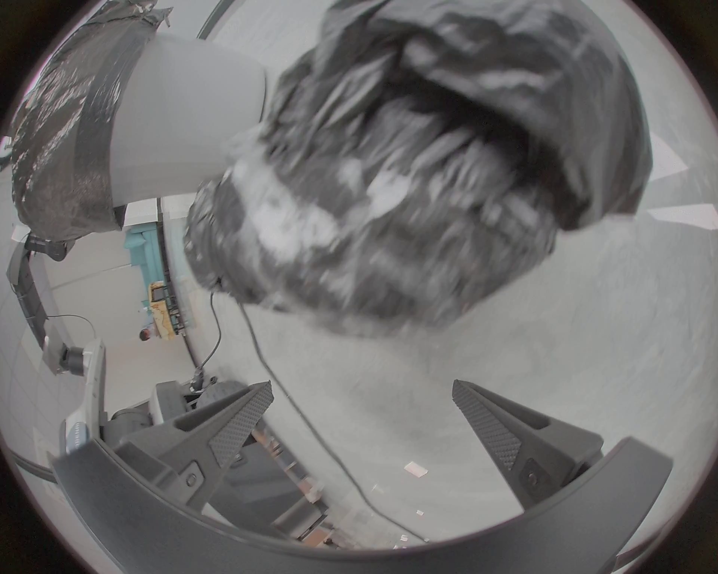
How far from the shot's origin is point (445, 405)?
16.2cm

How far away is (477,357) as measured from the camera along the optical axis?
0.134m

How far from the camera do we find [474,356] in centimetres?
13.5

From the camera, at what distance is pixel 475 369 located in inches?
5.31
